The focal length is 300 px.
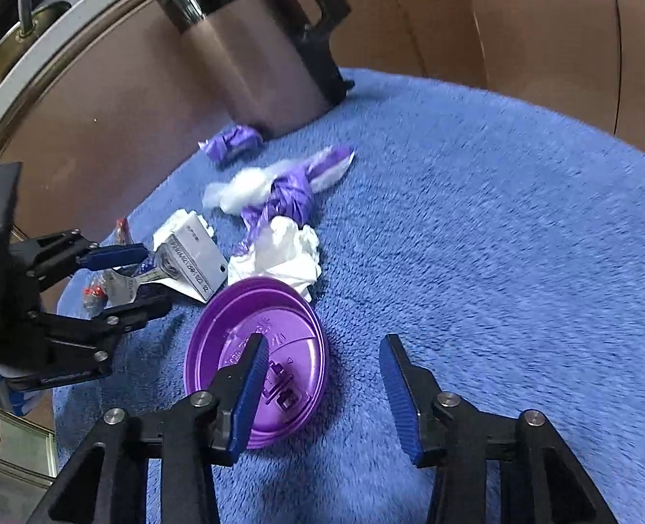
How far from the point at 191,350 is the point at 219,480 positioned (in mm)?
74

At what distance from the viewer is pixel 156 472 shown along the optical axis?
130mm

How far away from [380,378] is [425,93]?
0.257 metres

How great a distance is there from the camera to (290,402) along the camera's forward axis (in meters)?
0.124

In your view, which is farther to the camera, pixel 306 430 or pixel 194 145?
pixel 194 145

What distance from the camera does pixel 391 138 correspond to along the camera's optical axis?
0.220 meters

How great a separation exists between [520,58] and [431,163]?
796mm

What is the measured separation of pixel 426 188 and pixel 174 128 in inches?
15.73

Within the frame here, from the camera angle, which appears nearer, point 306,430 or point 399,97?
point 306,430

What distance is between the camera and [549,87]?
0.552 metres

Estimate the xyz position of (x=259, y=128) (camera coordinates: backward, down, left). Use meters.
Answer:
(-0.306, -0.148, 0.069)

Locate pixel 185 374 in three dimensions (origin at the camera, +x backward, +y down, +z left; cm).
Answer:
(-14.3, 6.1, 7.4)

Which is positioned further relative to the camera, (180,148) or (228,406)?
(180,148)

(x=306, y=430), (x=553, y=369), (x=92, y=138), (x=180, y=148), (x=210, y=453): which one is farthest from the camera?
(x=180, y=148)

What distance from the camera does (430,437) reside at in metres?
0.064

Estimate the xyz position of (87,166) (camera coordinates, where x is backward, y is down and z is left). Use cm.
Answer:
(-33.6, -14.6, 35.7)

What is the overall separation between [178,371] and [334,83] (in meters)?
0.308

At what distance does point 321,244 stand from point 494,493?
0.524ft

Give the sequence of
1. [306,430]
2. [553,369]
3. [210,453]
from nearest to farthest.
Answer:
1. [210,453]
2. [553,369]
3. [306,430]

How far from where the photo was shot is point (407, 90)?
26.1cm

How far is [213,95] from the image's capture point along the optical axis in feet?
1.305

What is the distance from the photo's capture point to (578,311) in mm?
94

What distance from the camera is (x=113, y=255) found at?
0.195 m
